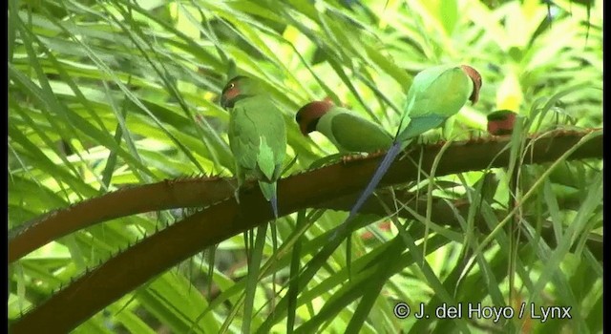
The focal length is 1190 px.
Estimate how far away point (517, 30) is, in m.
2.006
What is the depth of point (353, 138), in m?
1.780
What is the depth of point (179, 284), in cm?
184.4
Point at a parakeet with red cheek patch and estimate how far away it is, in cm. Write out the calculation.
Position in the image: (428, 111)
Edge pixels: (347, 219), (466, 65)
Size in the image = √((466 − 347)² + (219 − 65)²) = 195 px
Actual size ≈ 29.0 cm
Depth = focal length × actual size ÷ size in the image = 1190 × 29.0 ÷ 195 = 177.0 cm
